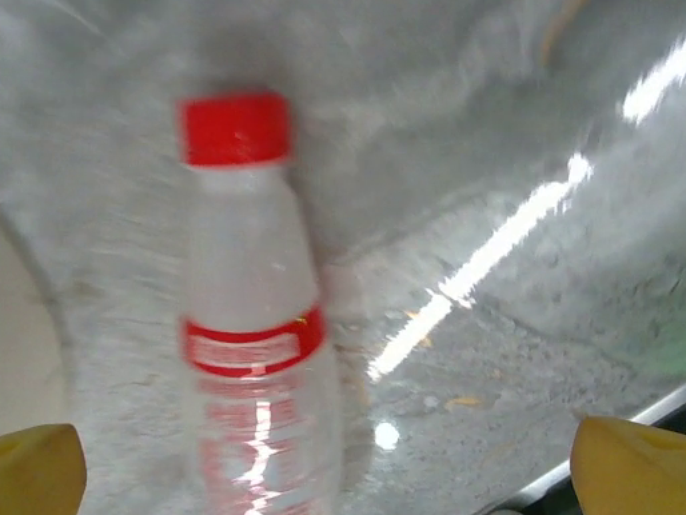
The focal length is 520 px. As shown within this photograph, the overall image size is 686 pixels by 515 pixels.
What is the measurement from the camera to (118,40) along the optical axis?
6.00 inches

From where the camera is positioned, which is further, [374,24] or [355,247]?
[355,247]

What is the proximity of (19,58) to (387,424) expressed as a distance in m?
0.184

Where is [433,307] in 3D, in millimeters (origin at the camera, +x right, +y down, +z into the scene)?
(30, 17, 177)

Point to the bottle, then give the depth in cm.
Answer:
[251,371], 14.5 cm

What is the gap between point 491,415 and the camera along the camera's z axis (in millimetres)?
194

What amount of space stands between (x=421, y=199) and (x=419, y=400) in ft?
0.266

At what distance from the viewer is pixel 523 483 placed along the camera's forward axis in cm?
20.9

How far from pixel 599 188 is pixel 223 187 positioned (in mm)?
104

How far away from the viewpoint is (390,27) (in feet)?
0.450

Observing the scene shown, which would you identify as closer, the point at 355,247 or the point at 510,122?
the point at 510,122

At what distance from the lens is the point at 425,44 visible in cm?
13.8

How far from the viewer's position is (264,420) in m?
0.149

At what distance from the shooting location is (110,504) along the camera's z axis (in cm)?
27.4

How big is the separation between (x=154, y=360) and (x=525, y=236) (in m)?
0.153

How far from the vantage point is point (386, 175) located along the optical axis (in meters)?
0.157

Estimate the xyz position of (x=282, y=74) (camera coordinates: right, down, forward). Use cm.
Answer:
(-1.7, -5.3, 14.8)

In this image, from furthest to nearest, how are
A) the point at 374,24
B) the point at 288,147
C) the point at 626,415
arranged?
the point at 626,415, the point at 288,147, the point at 374,24
